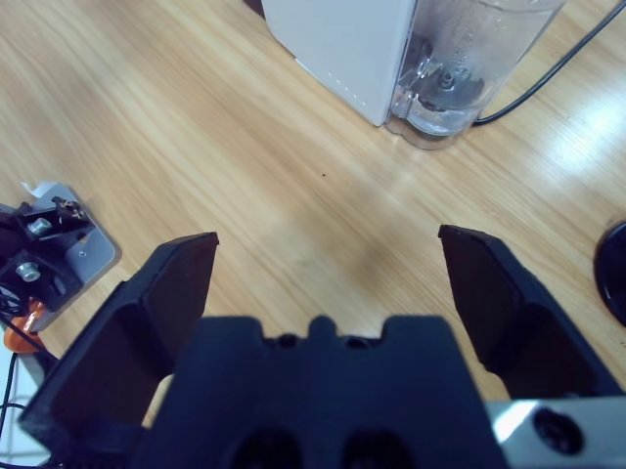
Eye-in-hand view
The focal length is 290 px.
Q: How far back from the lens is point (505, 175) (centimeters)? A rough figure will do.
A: The camera is 28 cm from point (505, 175).
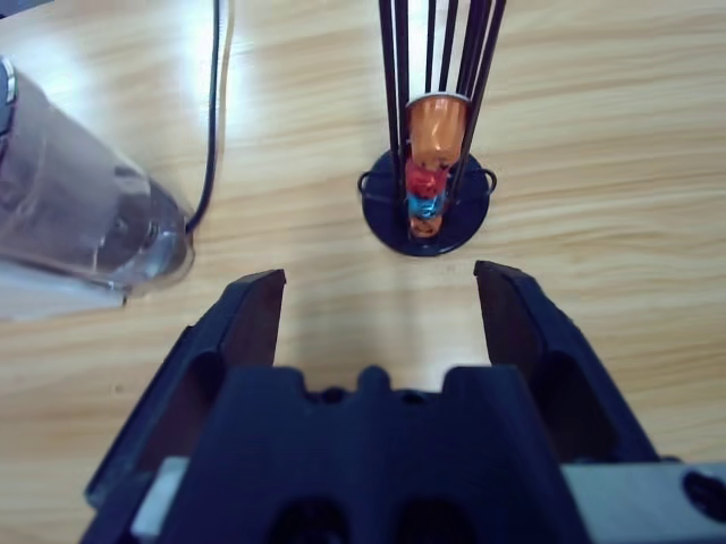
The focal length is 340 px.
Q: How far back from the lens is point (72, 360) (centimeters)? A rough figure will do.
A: The camera is 30 cm from point (72, 360).
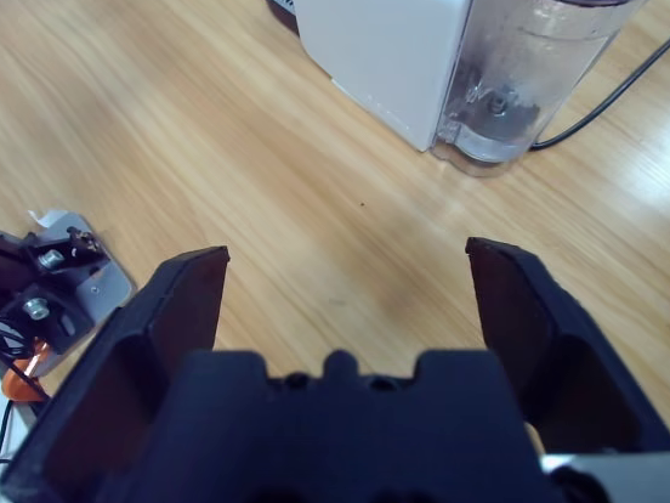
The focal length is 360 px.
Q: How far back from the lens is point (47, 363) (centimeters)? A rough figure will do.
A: The camera is 29 cm from point (47, 363).
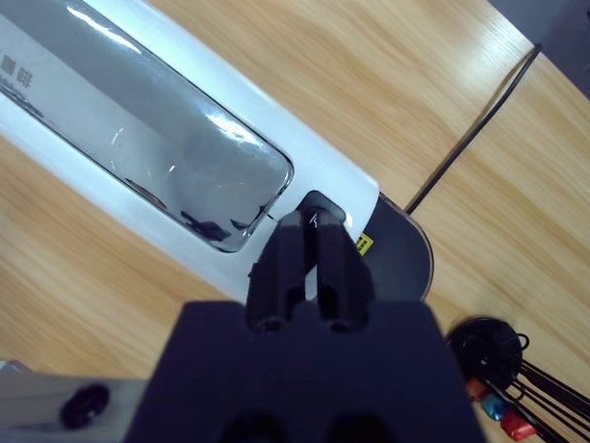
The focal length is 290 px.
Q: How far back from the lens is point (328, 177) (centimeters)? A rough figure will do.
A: The camera is 13 cm from point (328, 177).
